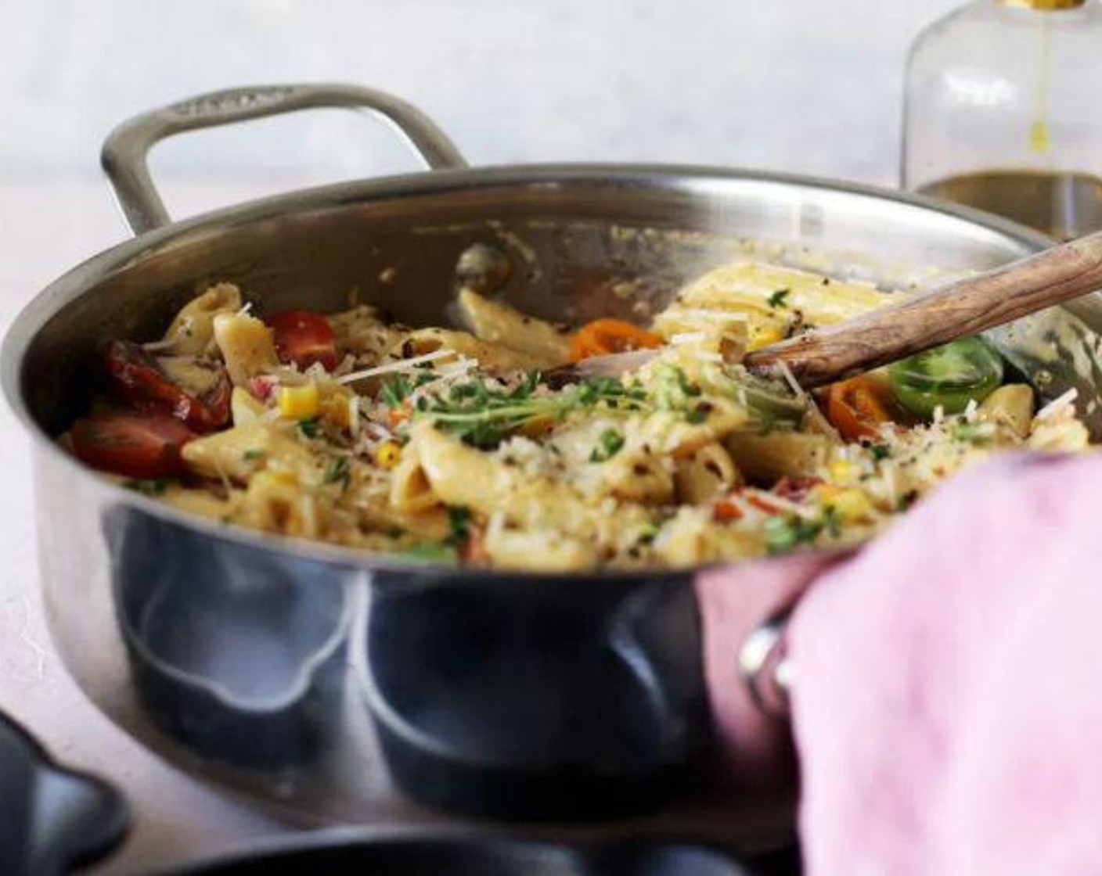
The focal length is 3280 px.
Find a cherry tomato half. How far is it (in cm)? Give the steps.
Location: (131, 443)
Edges: (72, 439), (194, 436)
Size in pixels = sqrt((194 - 72)^2 + (439 - 436)^2) = 122 px
True size: about 3.1 cm
Depth = focal length * true size / size in pixels = 3280 * 3.1 / 122 = 83.3 cm
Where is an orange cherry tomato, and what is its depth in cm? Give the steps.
Location: (610, 339)
Edges: (570, 342), (657, 335)
Size in pixels = sqrt((657 - 570)^2 + (342 - 335)^2) = 87 px
True size: about 2.5 cm
Depth = focal length * true size / size in pixels = 3280 * 2.5 / 87 = 94.3 cm
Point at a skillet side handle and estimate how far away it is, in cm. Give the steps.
Location: (236, 110)
Edges: (100, 156), (428, 117)
Size in pixels = sqrt((428 - 100)^2 + (156 - 117)^2) = 330 px
True size: about 9.3 cm
Depth = focal length * true size / size in pixels = 3280 * 9.3 / 330 = 92.4 cm
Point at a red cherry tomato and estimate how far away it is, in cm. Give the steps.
Location: (164, 390)
Edges: (107, 360), (228, 418)
Size in pixels = sqrt((228 - 107)^2 + (418 - 360)^2) = 134 px
True size: about 3.6 cm
Depth = focal length * true size / size in pixels = 3280 * 3.6 / 134 = 88.1 cm
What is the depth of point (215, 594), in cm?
71.5
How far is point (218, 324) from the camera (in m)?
0.881
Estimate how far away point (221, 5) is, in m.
1.207
